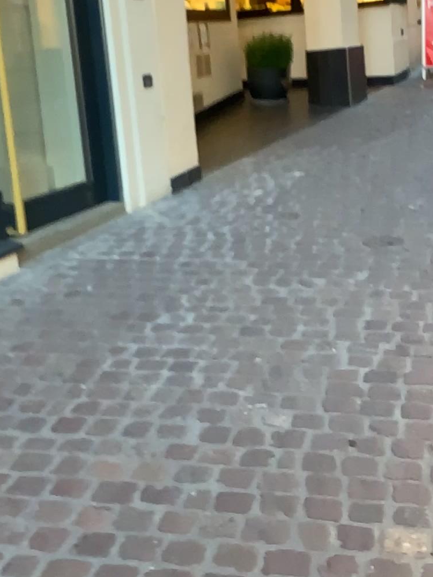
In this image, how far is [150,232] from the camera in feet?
15.1

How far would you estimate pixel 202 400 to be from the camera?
9.31ft

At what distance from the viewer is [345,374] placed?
116 inches

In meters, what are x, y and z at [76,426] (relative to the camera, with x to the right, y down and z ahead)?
(-0.41, 0.40, 2.75)

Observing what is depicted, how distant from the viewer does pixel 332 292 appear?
3.63 metres

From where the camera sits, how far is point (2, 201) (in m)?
4.21

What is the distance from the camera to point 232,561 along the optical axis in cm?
210

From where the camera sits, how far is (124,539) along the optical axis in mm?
2201

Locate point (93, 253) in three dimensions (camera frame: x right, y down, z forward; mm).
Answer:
(-577, -165, 4345)

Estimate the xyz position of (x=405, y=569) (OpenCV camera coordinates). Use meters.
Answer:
(0.40, 0.59, 2.03)

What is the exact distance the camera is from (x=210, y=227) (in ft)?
15.0

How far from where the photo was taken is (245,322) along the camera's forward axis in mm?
3403
